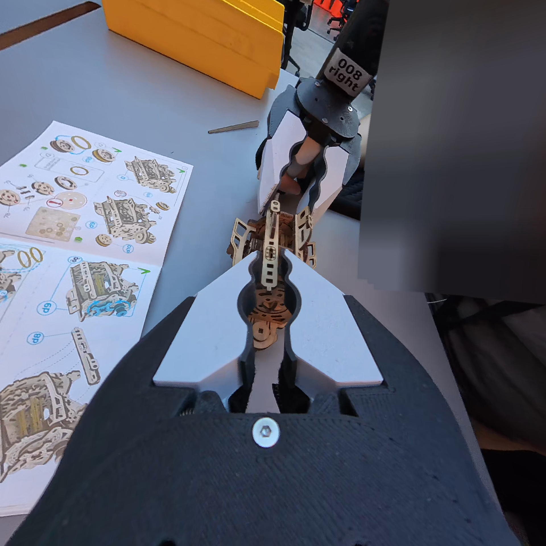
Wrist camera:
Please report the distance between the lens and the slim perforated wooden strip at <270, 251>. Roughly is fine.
15 centimeters.
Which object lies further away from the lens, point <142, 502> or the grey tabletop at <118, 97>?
The grey tabletop at <118, 97>.
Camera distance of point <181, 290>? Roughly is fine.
20 centimeters.
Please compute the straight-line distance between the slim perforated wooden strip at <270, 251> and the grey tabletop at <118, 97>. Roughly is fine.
33 centimeters.
